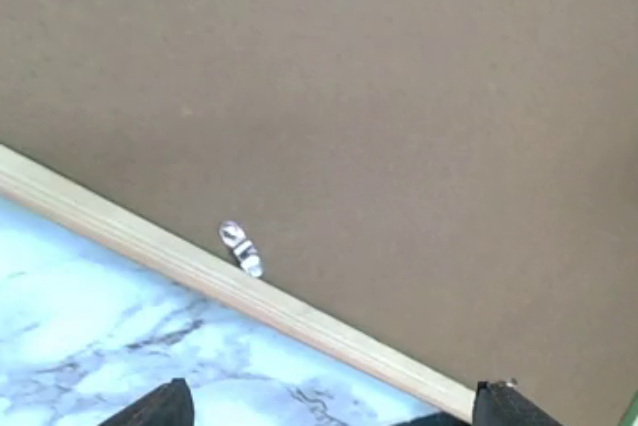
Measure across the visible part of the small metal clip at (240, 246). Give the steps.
True span ≈ 2.5 cm
Edges: (225, 224), (260, 275)
Span in pixels = √((260 − 225)² + (275 − 224)²) = 62 px
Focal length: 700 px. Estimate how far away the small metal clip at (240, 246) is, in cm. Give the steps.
Depth = focal length × true span / span in pixels = 700 × 2.5 / 62 = 28.2 cm
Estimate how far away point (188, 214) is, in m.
0.267
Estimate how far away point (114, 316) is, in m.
0.267
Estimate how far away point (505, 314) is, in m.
0.346
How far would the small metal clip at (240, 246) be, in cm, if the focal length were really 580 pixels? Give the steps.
Depth = focal length × true span / span in pixels = 580 × 2.5 / 62 = 23.4 cm
